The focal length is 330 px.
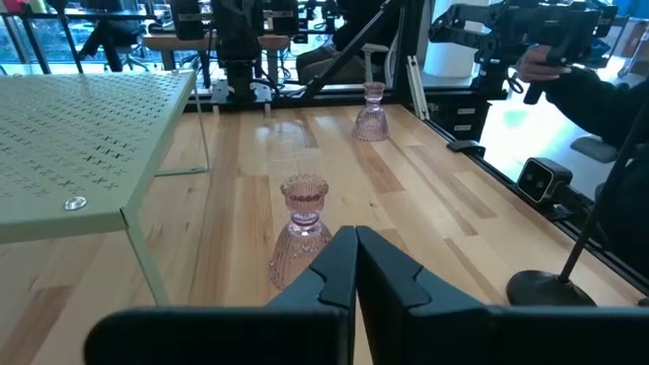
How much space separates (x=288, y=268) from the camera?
304 mm

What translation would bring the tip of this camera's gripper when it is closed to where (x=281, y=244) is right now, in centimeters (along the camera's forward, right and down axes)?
(20.2, -5.3, 3.6)

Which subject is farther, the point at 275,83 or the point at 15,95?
the point at 275,83

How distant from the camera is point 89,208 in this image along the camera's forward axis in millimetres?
165

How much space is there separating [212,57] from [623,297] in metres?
0.734

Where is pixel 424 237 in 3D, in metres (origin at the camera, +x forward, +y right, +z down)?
(0.375, 0.112, 0.059)

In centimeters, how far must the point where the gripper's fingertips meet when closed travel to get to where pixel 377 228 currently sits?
28.5

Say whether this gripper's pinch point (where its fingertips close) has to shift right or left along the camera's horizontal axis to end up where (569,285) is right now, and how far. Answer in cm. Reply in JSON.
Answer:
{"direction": "right", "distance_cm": 21.4}

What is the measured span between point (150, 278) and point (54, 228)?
0.056 meters

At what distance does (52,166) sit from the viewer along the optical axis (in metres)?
0.202

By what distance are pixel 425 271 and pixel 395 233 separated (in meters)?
0.314

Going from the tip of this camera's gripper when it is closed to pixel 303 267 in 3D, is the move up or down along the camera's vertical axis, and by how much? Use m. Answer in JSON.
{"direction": "down", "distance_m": 0.055}

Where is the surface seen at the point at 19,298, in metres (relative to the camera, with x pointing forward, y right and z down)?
(0.290, -0.273, 0.100)

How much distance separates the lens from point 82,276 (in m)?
0.314

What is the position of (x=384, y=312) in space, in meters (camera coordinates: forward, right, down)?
(0.071, 0.013, 0.028)

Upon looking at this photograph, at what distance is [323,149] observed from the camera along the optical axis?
578mm

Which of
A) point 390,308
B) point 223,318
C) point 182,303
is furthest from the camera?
point 182,303

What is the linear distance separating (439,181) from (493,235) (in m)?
0.126

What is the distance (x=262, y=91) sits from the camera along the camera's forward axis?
0.768 meters

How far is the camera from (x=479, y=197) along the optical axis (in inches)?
17.70

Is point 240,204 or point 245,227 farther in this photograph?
point 240,204

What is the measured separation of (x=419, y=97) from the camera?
741 mm

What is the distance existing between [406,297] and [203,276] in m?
0.297

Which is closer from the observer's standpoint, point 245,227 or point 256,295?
point 256,295

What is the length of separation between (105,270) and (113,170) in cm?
17.7

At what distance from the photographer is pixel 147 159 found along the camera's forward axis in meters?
0.213

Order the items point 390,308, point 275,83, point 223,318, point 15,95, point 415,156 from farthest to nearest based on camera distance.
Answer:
1. point 275,83
2. point 415,156
3. point 15,95
4. point 390,308
5. point 223,318
